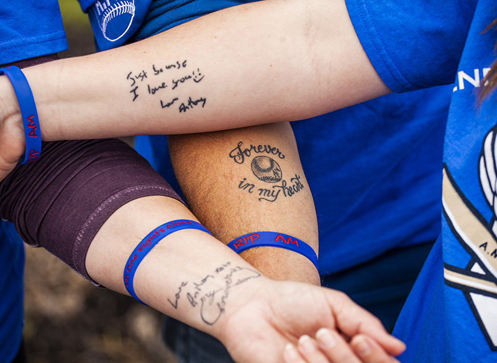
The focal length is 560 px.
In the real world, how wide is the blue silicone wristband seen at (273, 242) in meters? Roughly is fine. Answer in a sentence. The blue silicone wristband seen at (273, 242) is roughly 0.01 meters across.
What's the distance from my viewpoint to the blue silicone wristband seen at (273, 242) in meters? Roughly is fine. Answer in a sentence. From where the picture was taken, the blue silicone wristband seen at (273, 242) is about 0.42 meters away.
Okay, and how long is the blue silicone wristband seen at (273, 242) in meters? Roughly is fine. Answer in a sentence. The longest measurement of the blue silicone wristband seen at (273, 242) is around 0.06 meters.
